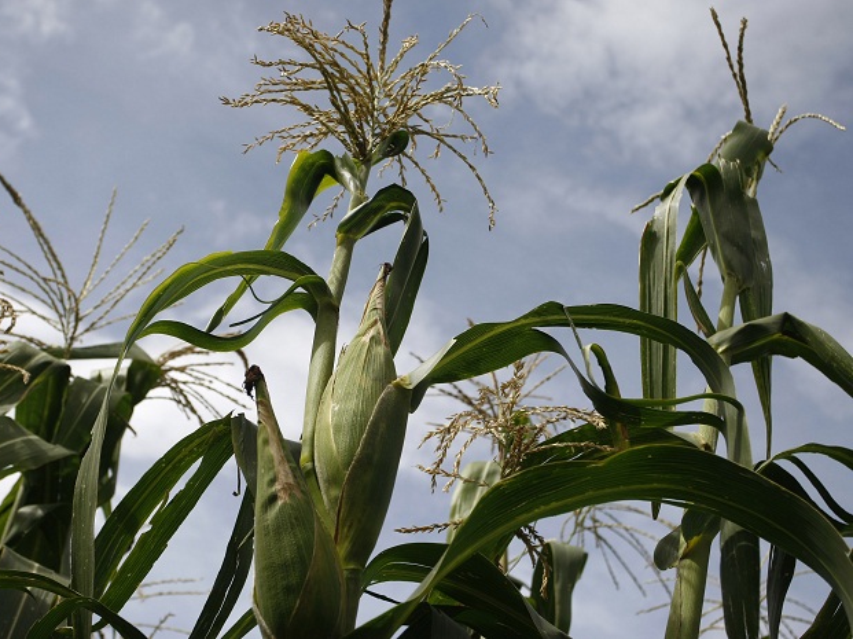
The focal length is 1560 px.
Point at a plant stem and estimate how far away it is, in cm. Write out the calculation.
Position in the image: (327, 342)
Edge pixels: (316, 505), (363, 166)
Span in pixels = √((363 − 316)² + (505 − 166)²) = 342 px
Physical span ≈ 28.8 cm
Depth = focal length × physical span ÷ span in pixels = 1560 × 28.8 ÷ 342 = 131.4 cm
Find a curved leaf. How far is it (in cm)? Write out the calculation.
Position in the image: (227, 270)
Edge pixels: (142, 305), (304, 264)
Span in pixels = √((304 − 142)² + (305 − 264)²) = 167 px
Physical span ≈ 14.3 cm
Depth = focal length × physical span ÷ span in pixels = 1560 × 14.3 ÷ 167 = 133.6 cm
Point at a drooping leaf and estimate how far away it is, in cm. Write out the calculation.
Position in the image: (658, 293)
Edge pixels: (655, 397), (683, 177)
Span in pixels = √((683 − 655)² + (397 − 177)²) = 222 px
Physical span ≈ 20.4 cm
Depth = focal length × physical span ÷ span in pixels = 1560 × 20.4 ÷ 222 = 143.4 cm
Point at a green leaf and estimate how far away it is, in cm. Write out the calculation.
Position in the image: (614, 318)
Edge pixels: (400, 378), (732, 384)
Span in pixels = √((732 − 400)² + (384 − 378)²) = 332 px
Physical span ≈ 27.7 cm
Depth = focal length × physical span ÷ span in pixels = 1560 × 27.7 ÷ 332 = 130.2 cm
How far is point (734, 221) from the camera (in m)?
1.484
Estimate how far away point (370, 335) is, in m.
1.246
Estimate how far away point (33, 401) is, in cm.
212.7
